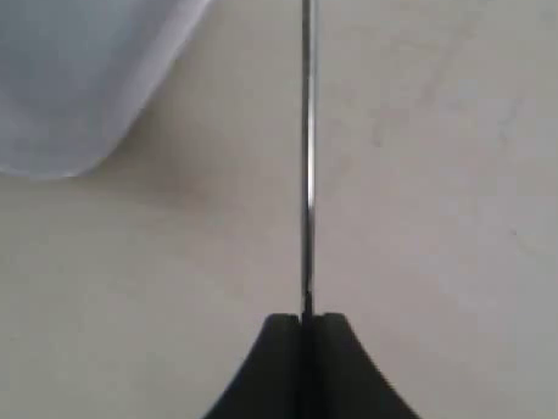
What's the range from the camera to the spot at pixel 428,351? I need it in cm.
=> 16 centimetres
Could you check if the spot at pixel 497,247 is closer to the camera than 34 centimetres?
=> yes
Depth of the spot at pixel 174,378 from the viewer? I need it in cm.
=> 18 centimetres
Depth to the spot at pixel 267,230, please. I need it in cm.
=> 16 centimetres
Kindly provide the distance between the spot at pixel 497,247 and the spot at pixel 267,230. I need it in cm.
=> 6 centimetres
Need depth of the spot at pixel 255,169 from the camera. I need it in cm.
=> 16 centimetres
